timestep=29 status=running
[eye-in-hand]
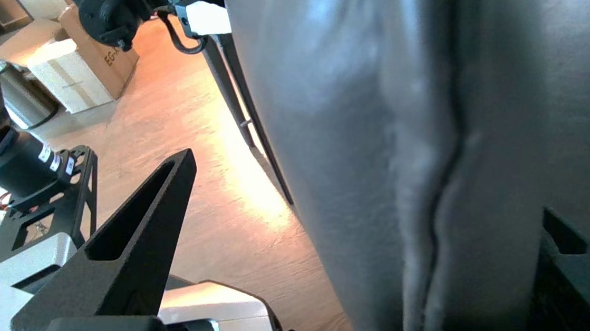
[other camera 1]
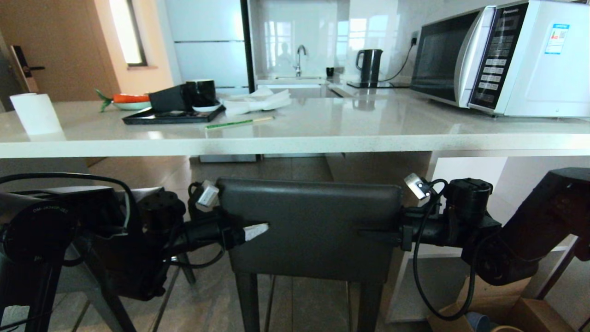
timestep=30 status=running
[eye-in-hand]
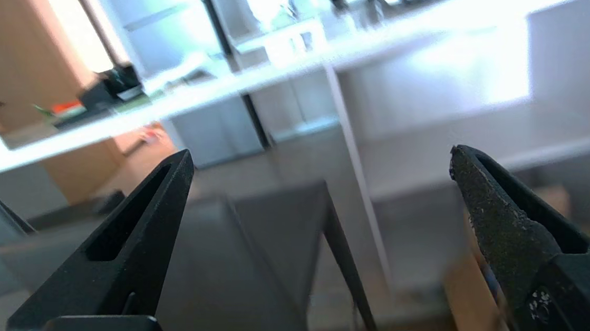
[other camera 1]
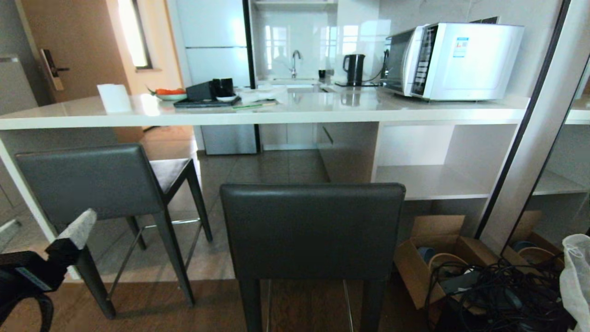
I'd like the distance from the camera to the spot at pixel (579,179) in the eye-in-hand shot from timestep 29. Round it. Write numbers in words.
eighty-one centimetres
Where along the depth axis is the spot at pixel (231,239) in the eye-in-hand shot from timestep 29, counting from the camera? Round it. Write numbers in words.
ninety-eight centimetres
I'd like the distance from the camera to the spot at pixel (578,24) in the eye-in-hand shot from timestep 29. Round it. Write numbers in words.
one hundred twenty-one centimetres
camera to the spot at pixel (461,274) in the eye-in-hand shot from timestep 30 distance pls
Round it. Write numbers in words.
eighty-three centimetres
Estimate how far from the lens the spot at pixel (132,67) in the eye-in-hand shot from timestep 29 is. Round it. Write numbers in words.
two hundred five centimetres
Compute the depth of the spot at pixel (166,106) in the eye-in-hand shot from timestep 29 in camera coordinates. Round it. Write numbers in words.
one hundred sixty-five centimetres
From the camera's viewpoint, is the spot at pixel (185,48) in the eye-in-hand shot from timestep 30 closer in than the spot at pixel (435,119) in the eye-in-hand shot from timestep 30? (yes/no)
no
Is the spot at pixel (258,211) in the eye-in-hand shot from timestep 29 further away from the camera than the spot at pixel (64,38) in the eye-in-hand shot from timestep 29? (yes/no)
no
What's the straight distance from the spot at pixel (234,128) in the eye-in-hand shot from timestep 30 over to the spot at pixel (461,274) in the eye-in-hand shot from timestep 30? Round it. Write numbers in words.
two hundred three centimetres
